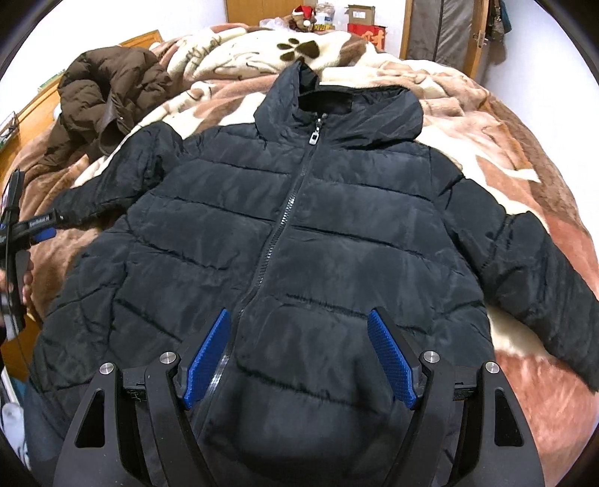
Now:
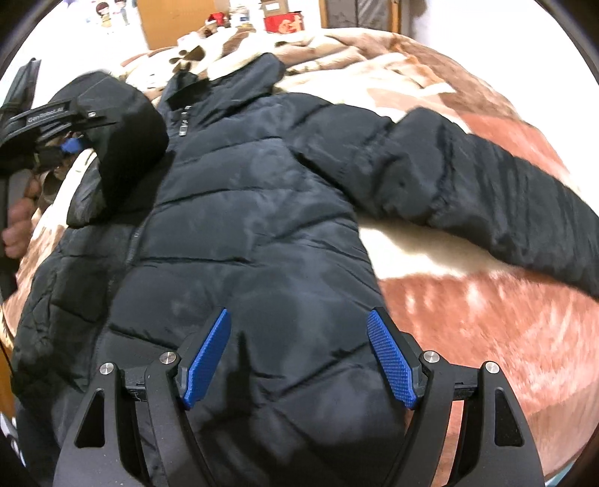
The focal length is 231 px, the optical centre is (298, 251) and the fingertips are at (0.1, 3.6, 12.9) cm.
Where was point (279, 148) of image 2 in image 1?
[433, 216]
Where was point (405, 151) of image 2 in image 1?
[526, 262]
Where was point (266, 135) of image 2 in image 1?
[418, 192]
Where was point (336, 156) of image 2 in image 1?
[482, 248]
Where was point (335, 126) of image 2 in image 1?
[478, 212]
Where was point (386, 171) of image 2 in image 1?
[511, 273]
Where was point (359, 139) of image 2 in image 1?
[494, 233]
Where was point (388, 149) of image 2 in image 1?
[515, 256]
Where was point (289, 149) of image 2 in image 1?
[443, 221]
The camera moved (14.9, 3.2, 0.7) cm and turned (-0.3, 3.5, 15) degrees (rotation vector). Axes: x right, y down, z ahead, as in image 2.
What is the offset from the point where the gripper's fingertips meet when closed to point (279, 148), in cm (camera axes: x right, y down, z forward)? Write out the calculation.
Match in image 1: (433, 216)
Lens distortion: too large to triangulate
Depth: about 23.7 cm
Right of the camera: about -2.1 cm
Down from the camera: about -11.3 cm
Offset = (right, down, depth) - fingertips = (-2.1, -11.3, 23.7) - (0.1, 3.6, 12.9) = (-2.2, -14.9, 10.8) cm
Between the fingers? no
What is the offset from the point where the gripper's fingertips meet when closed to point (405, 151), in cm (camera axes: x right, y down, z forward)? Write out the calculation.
Match in image 1: (526, 262)
Lens distortion: too large to triangulate
Depth: about 17.2 cm
Right of the camera: about 9.3 cm
Down from the camera: about -8.7 cm
Offset = (right, down, depth) - fingertips = (9.3, -8.7, 17.2) - (0.1, 3.6, 12.9) = (9.2, -12.3, 4.3) cm
Between the fingers? no
